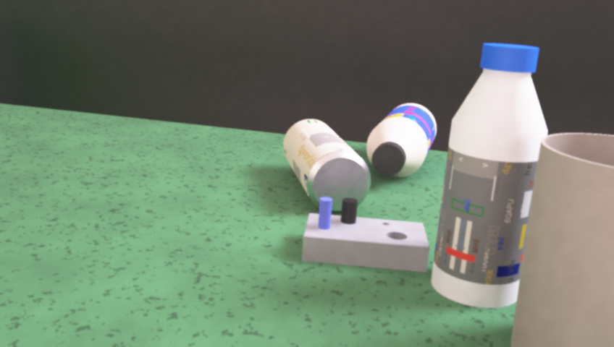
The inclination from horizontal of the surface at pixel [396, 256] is 90 deg.
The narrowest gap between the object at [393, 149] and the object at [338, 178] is 2.1 centimetres.
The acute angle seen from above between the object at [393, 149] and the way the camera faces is 16 deg.
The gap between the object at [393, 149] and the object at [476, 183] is 16.0 centimetres.
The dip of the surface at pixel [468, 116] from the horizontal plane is 65 deg.
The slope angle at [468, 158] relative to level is 89 deg.
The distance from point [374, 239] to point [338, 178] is 9.4 centimetres.
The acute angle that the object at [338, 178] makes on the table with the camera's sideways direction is 79 deg.
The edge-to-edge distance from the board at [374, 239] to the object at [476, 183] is 0.5 centimetres.
